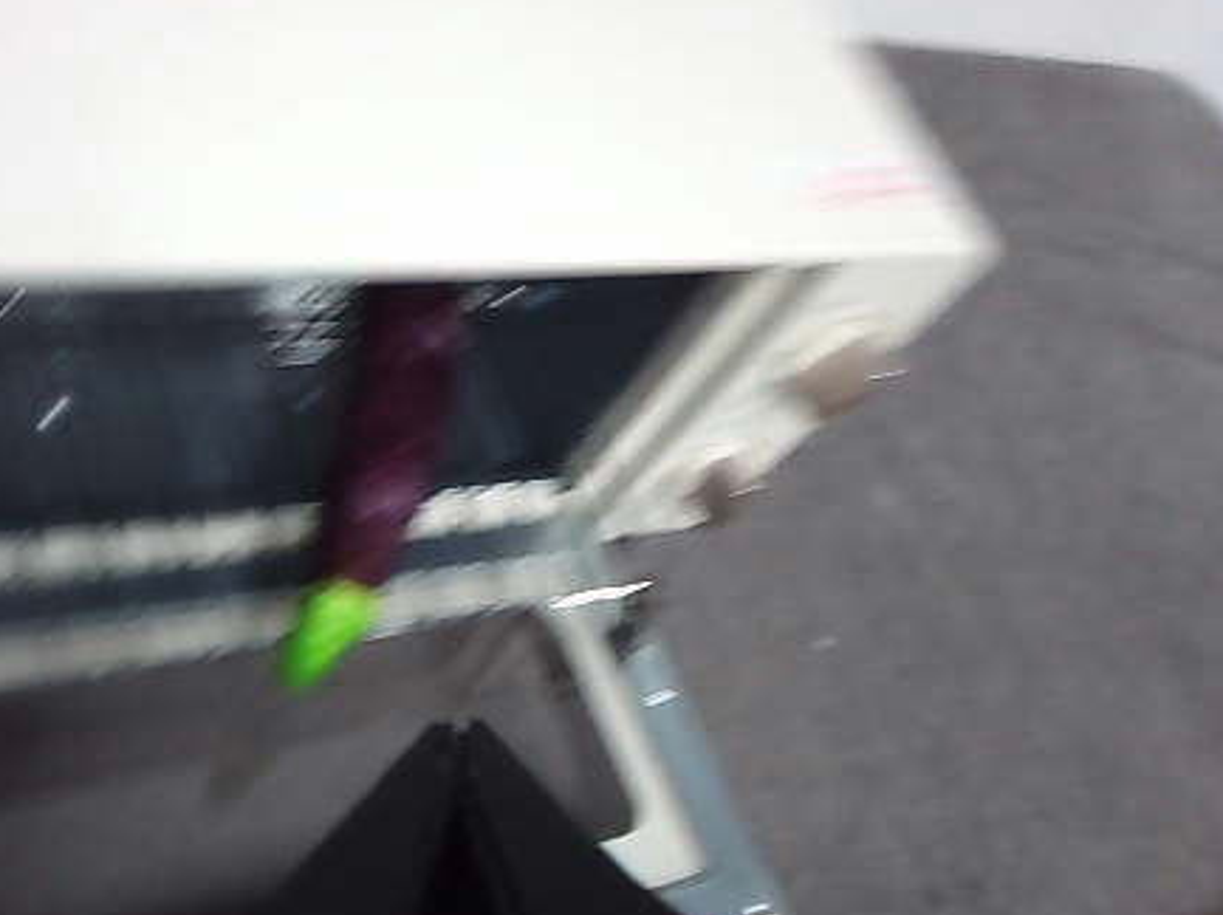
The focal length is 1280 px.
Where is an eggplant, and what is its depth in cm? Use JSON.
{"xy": [394, 425], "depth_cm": 38.7}
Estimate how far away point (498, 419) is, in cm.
51.0
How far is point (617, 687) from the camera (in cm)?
46.2
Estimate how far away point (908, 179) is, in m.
0.401
